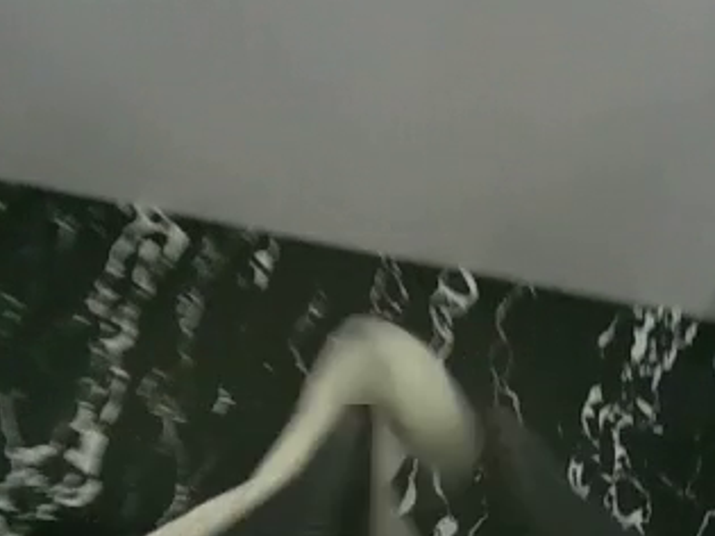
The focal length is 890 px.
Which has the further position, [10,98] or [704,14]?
[10,98]

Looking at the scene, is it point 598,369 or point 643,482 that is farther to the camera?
point 598,369

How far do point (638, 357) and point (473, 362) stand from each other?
0.109m

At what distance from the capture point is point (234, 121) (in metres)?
0.530

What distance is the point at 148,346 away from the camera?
0.575 metres

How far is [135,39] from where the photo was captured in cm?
49.1

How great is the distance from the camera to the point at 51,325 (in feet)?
1.917

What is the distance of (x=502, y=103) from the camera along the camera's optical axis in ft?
1.510

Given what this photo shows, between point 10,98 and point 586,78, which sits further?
point 10,98

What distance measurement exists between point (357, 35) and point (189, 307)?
229mm

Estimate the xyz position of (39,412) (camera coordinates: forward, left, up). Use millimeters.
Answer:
(552, 192, -88)

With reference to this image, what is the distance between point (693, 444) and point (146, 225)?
0.389 meters

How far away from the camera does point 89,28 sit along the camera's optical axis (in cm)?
49.2

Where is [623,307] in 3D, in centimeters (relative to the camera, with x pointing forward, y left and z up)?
(58.5, -17.9, -2.7)

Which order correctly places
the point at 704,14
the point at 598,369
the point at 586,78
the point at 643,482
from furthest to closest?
the point at 598,369, the point at 643,482, the point at 586,78, the point at 704,14

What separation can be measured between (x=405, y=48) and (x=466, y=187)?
110 millimetres

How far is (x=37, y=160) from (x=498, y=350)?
0.332 m

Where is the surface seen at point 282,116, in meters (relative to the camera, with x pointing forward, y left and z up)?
(0.515, 0.042, 0.085)

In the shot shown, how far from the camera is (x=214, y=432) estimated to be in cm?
54.3

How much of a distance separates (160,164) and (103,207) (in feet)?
0.237

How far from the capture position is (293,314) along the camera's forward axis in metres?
0.586

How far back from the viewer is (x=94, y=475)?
0.529m

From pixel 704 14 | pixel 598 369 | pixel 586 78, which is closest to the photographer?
pixel 704 14
